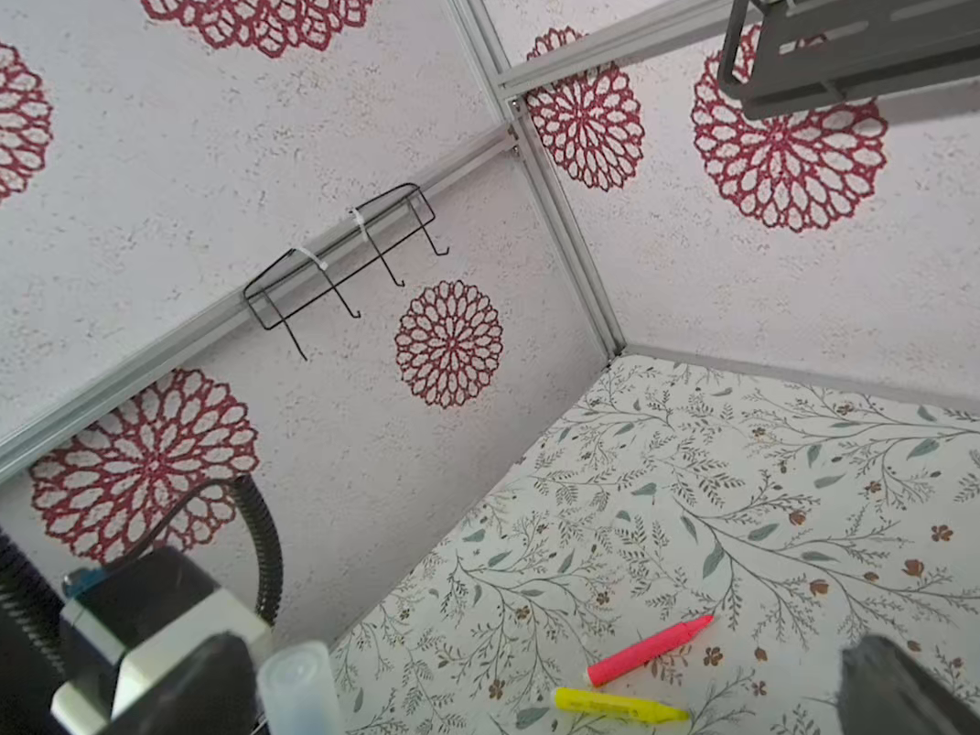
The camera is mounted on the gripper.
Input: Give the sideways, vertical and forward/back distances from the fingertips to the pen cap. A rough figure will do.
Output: It needs 2 inches left, 2 inches down and 1 inch forward.
